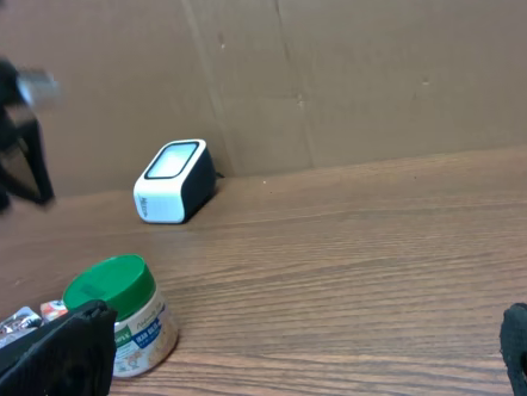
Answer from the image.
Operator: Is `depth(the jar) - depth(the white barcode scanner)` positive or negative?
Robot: negative
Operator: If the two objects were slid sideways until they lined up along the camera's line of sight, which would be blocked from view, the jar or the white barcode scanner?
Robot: the white barcode scanner
